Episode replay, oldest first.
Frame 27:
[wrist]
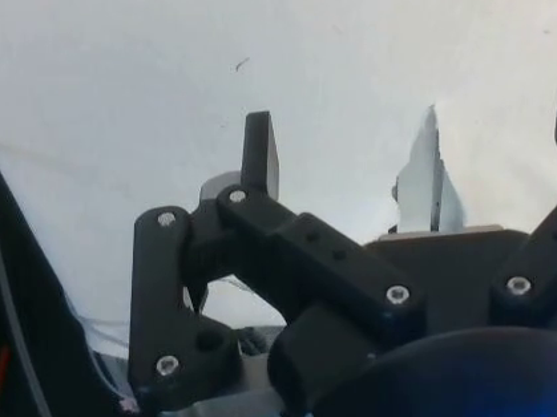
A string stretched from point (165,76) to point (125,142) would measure 8.5 cm.
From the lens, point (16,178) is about 72.6 cm away.
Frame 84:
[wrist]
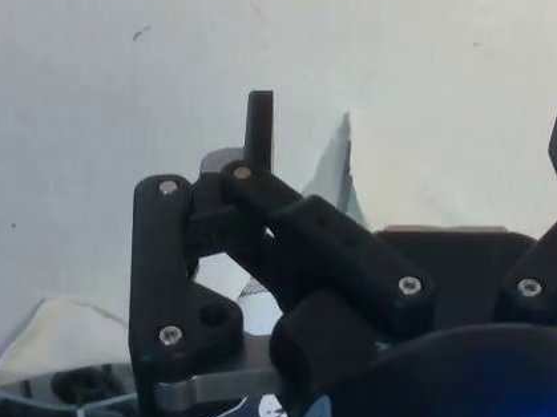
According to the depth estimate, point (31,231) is 67.4 cm from the camera.
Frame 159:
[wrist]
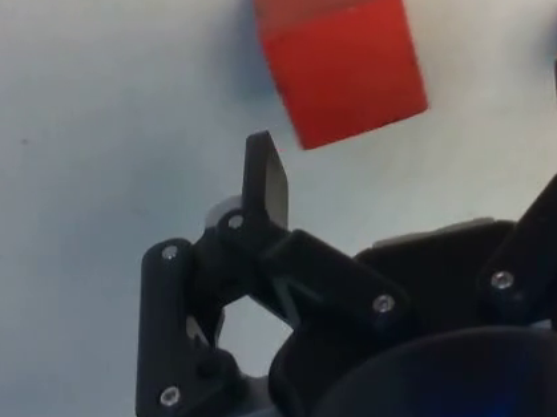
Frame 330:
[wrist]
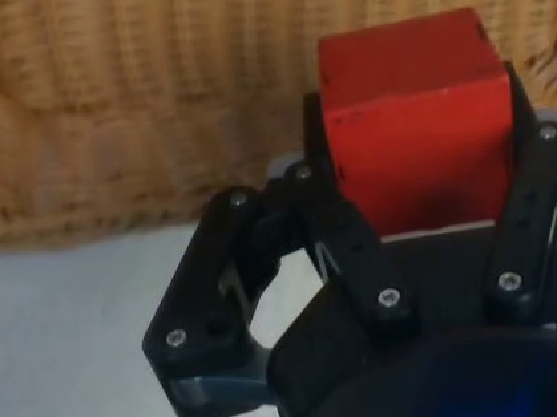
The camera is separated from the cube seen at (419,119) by 18.4 cm.
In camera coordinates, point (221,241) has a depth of 17.5 cm.
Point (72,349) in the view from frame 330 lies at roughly 38.8 cm from the camera.
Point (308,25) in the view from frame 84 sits 54.0 cm from the camera.
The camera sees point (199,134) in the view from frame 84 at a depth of 60.1 cm.
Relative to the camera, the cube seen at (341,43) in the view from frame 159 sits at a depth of 26.8 cm.
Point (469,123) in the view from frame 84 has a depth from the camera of 58.9 cm.
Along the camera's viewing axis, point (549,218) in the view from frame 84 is 65.1 cm out.
